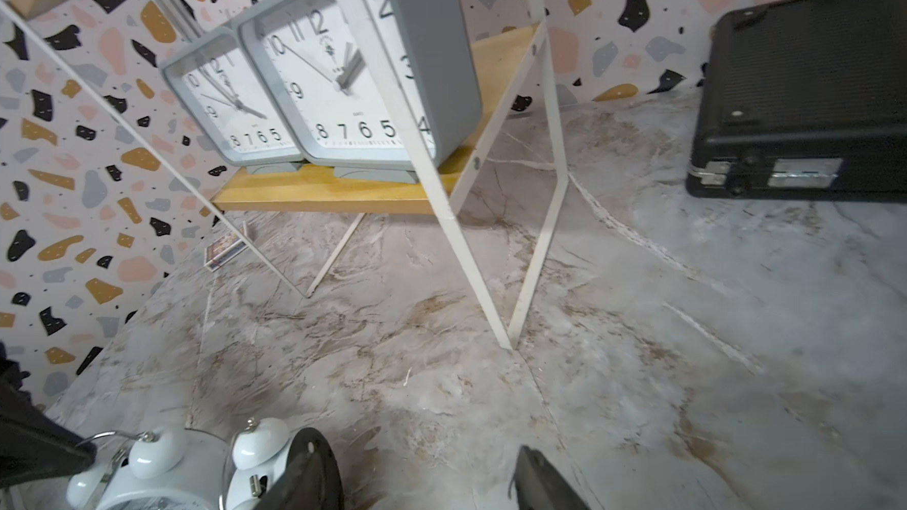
Question: Scanning the photo from its right edge to its left, does the centre come before or after the black case at (805,129)?
Answer: after

Question: If this photo were printed on thin paper, held up to a light and viewed from the back, on which side would the clock at (209,74) be: left or right?
Answer: right

